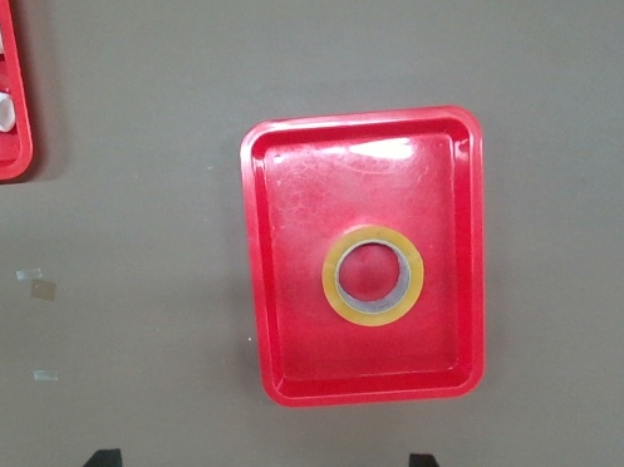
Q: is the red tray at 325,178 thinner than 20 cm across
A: no
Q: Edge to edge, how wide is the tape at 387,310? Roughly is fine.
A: About 11 cm, judging by the image.
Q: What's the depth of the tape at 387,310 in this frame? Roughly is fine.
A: Close to 54 cm.
